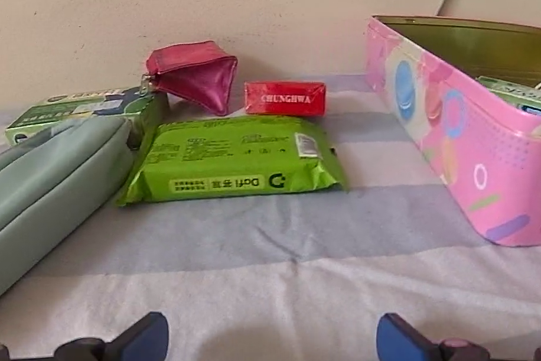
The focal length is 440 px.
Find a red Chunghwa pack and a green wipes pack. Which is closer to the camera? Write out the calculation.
Red Chunghwa pack: pixel (284, 98), depth ≈ 29.7 cm
Green wipes pack: pixel (234, 163), depth ≈ 24.5 cm
Comparison: 24.5 < 29.7
Closer to the camera: green wipes pack
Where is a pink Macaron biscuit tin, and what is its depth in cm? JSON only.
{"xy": [488, 133], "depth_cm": 19.7}
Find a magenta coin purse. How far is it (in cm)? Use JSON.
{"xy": [199, 71], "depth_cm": 35.4}
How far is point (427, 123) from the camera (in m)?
0.280
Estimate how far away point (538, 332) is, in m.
0.160
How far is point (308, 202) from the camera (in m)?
0.250
